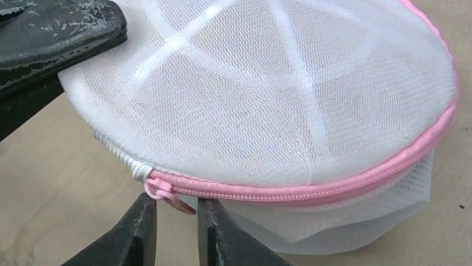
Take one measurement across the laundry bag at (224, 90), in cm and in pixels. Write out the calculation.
Actual span ≈ 14.2 cm
Edges: (59, 78), (454, 107)
Span in pixels = √((454 − 59)² + (107 − 78)²) = 396 px
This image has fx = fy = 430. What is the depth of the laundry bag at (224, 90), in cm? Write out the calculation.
Distance from the camera = focal length × actual span / span in pixels = 430 × 14.2 / 396 = 15.4 cm
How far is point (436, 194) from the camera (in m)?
0.218
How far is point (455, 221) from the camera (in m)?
0.210
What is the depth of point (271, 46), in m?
0.147
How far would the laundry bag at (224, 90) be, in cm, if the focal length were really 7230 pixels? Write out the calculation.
Distance from the camera = focal length × actual span / span in pixels = 7230 × 14.2 / 396 = 259.3 cm
